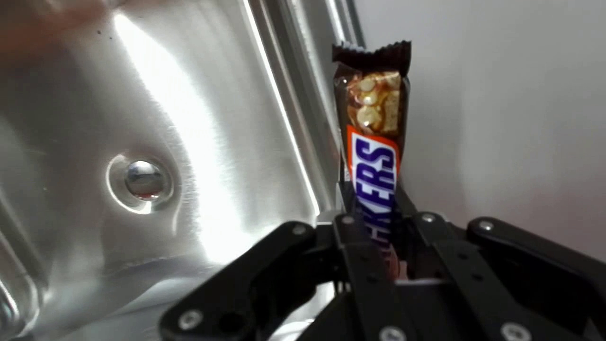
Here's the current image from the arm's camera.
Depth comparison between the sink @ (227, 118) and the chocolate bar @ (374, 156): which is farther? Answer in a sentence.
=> Ranking the sink @ (227, 118) and the chocolate bar @ (374, 156) by depth, the farther comes out as the sink.
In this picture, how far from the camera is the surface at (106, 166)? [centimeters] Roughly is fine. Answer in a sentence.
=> The surface at (106, 166) is at a depth of 35cm.
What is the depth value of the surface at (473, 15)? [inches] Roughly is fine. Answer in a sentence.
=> The surface at (473, 15) sits 7in from the camera.
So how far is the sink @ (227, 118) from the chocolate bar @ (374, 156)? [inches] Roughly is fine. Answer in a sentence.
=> The direct distance between the sink @ (227, 118) and the chocolate bar @ (374, 156) works out to 8in.
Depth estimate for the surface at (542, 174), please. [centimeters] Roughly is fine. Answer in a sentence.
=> The camera is separated from the surface at (542, 174) by 21cm.
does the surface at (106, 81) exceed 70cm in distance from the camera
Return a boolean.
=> False
